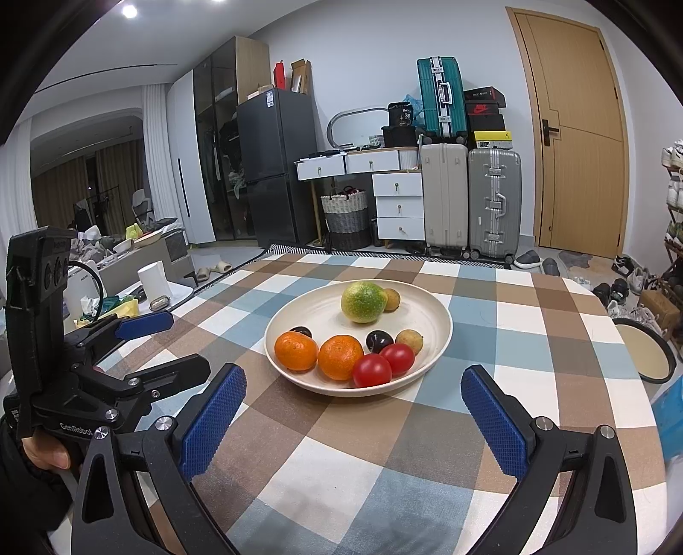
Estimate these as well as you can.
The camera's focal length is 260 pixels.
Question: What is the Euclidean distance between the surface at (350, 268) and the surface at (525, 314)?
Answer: Around 306 mm, point to point.

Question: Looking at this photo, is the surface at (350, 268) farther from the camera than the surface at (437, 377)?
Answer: Yes.

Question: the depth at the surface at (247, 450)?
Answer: The depth is 169 mm.

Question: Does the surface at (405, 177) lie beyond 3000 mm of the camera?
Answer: No.

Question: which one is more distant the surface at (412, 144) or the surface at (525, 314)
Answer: I'd go with the surface at (412, 144).

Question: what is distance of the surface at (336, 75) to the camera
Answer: Depth: 1715 mm.

